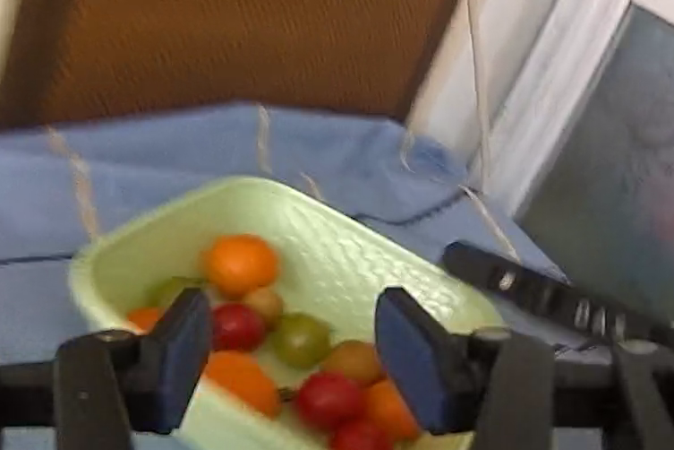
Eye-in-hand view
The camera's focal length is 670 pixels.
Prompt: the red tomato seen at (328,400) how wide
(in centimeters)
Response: About 2.9cm.

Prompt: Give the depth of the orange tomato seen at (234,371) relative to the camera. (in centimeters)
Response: About 26.3cm.

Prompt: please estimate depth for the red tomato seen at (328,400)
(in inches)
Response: About 11.0in.

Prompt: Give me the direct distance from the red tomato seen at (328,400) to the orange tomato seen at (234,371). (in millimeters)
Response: About 47mm.

